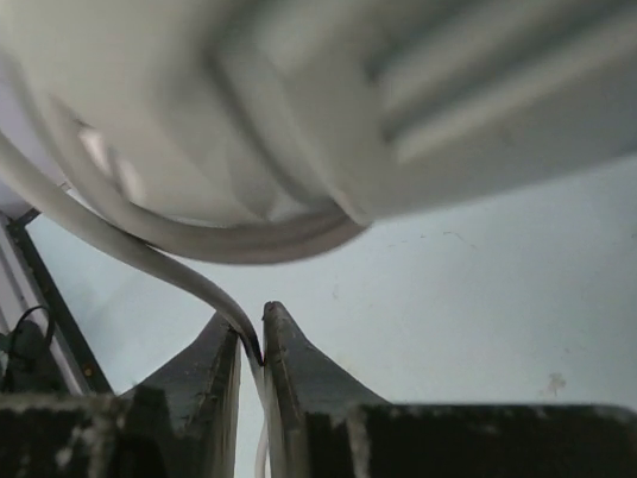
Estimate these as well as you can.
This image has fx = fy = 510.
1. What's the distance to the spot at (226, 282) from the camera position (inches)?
18.3 in.
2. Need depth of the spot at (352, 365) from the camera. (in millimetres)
The depth is 401 mm.
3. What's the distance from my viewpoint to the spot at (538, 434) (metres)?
The depth is 0.035 m.
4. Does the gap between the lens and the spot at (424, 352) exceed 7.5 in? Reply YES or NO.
YES.
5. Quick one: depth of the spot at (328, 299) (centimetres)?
The camera is 43.4 cm from the spot at (328, 299).
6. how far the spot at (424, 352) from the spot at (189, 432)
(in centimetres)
About 35.3 cm.
